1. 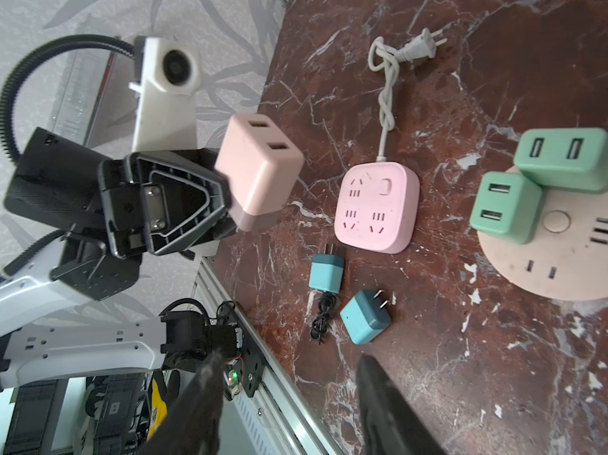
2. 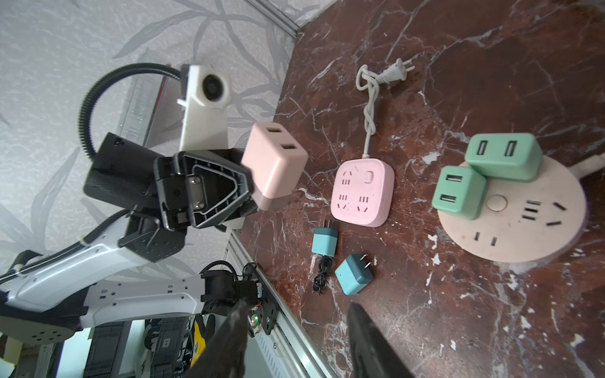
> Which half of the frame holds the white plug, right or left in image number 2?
Right.
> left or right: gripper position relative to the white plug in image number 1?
Left.
